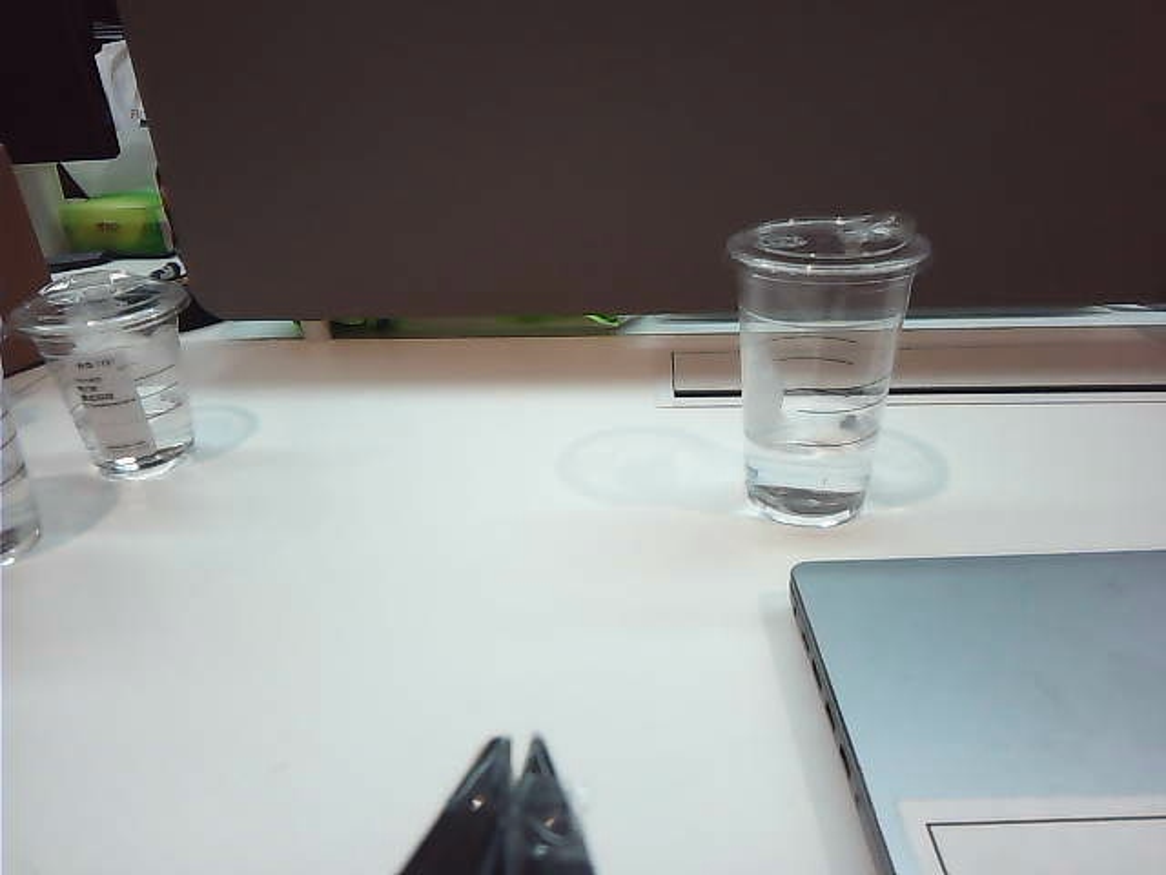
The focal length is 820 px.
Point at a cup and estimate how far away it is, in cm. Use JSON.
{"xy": [824, 283], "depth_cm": 37.2}
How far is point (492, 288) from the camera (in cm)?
70.7
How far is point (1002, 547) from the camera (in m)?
0.42
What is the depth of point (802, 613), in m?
0.35
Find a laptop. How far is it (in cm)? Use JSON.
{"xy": [993, 684], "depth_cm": 30.4}
